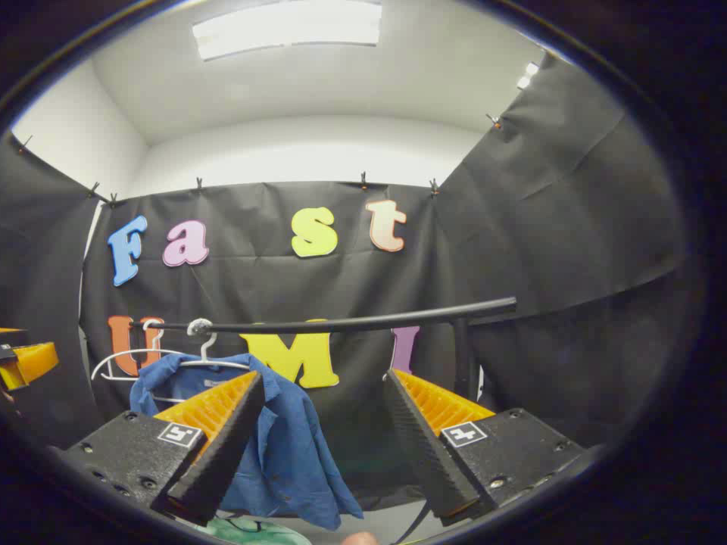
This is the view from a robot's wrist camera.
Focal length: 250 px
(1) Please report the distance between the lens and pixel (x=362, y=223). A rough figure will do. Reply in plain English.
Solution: Looking through the camera, pixel (x=362, y=223) is about 1.06 m away.
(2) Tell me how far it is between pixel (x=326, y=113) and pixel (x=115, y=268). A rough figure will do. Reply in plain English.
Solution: As the crow flies, pixel (x=326, y=113) to pixel (x=115, y=268) is 2.16 m.
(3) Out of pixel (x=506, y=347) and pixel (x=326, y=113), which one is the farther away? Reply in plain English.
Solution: Ranking pixel (x=506, y=347) and pixel (x=326, y=113) by depth, the farther comes out as pixel (x=326, y=113).
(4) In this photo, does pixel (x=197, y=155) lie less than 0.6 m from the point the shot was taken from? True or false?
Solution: false
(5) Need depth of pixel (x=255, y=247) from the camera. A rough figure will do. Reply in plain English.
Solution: The depth at pixel (x=255, y=247) is 0.91 m.
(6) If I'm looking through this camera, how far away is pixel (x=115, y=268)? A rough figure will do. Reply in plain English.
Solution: Along the camera's viewing axis, pixel (x=115, y=268) is 0.64 m out.
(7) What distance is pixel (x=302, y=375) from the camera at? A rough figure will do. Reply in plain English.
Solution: By my estimate, pixel (x=302, y=375) is 0.80 m from the camera.
